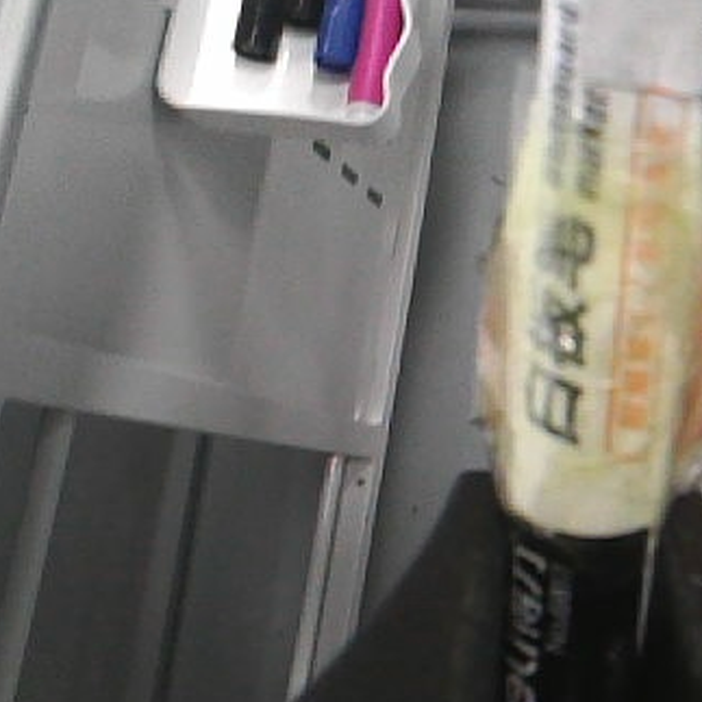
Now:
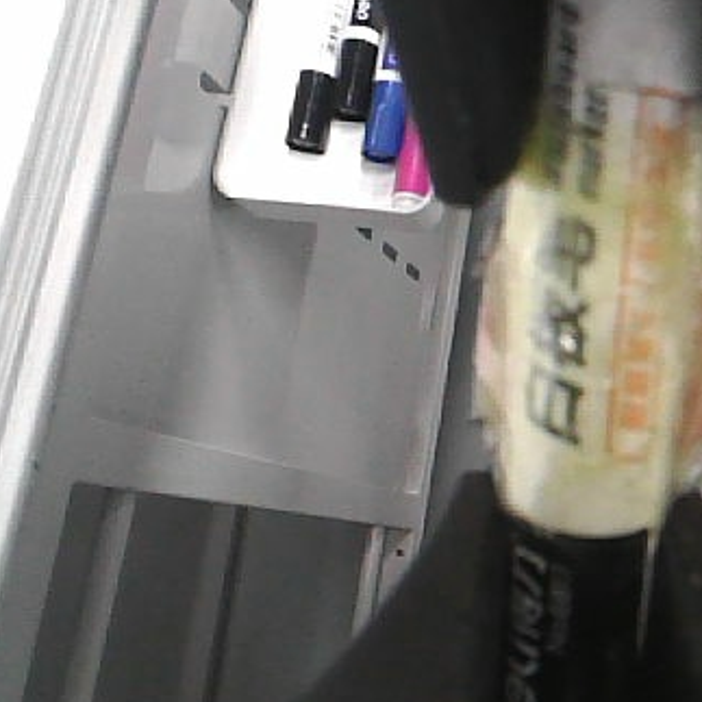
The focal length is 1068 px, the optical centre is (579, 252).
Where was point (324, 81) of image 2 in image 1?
out of view
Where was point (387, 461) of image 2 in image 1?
[347, 388]
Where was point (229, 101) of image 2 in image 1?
[172, 2]
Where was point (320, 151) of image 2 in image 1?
[270, 58]
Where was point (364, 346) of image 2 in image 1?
[321, 270]
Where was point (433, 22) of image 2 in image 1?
moved
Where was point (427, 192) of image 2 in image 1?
[383, 99]
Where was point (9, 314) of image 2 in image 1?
out of view
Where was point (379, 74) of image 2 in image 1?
out of view
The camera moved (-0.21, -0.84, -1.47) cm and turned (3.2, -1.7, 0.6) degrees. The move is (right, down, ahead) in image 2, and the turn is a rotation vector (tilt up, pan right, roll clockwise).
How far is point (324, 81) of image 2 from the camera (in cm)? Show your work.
In image 1: out of view, so can't triangulate
Depth ≈ 42.0 cm
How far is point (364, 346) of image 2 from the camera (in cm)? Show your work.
In image 1: (321, 270)
Lens distortion: small
Corrected for the turn = (321, 270) rotated by (-3.2, 1.7, -0.6) degrees = (354, 332)
Parallax in y = 332 − 346 = -14 px
Pixels from centre = 332 − 252 = 80 px
Depth = (focal length × move down − pixels from centre × move ahead) / parallax = (1068 × (-0.84) − 80 × (-1.47)) / (-14) = (-897.12 − (-117.6)) / (-14) = -779.52 / (-14) = 55.7 cm
